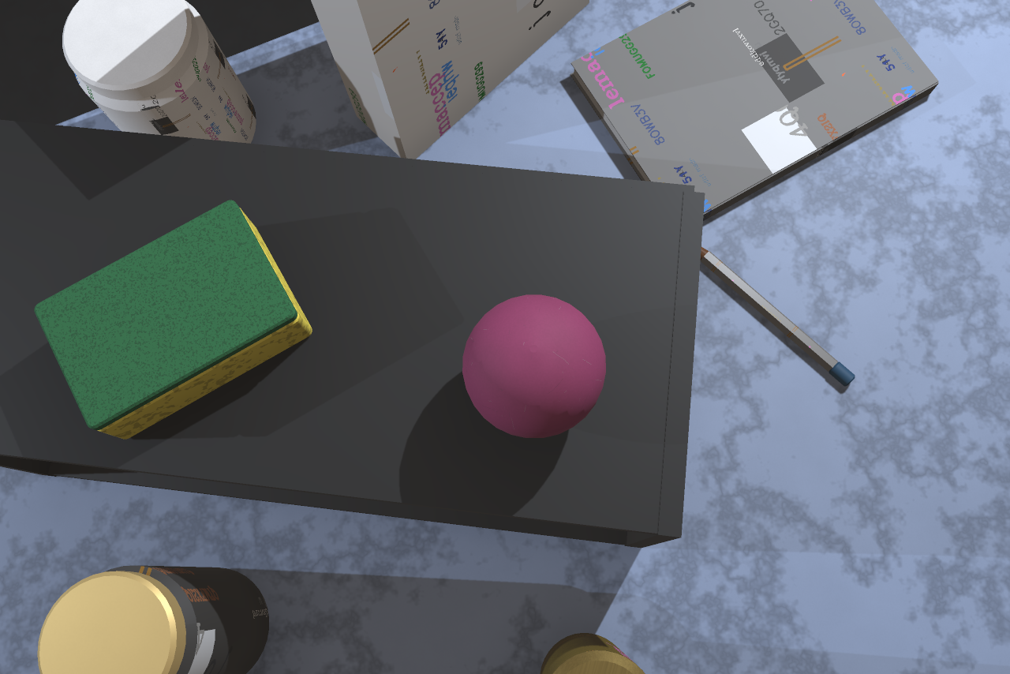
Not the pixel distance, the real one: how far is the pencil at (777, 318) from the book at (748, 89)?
roughly 159 millimeters
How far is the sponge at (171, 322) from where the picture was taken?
roughly 387 millimeters
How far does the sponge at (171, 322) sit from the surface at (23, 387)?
roughly 91 millimeters
